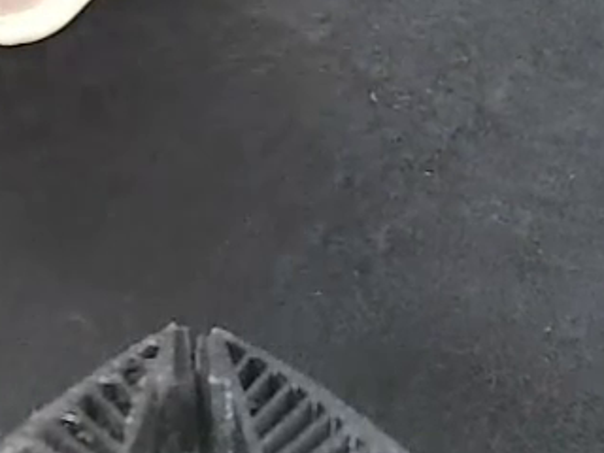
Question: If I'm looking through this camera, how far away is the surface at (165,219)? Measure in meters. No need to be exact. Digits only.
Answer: 0.19

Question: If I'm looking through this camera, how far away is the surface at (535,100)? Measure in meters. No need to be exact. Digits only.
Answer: 0.21

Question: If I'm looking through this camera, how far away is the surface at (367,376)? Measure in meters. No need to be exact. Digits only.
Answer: 0.19

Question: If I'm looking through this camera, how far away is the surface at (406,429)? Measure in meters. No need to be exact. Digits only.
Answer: 0.18

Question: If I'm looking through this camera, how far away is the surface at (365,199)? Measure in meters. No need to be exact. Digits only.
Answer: 0.20

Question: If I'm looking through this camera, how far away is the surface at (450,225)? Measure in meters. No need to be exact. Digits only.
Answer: 0.20

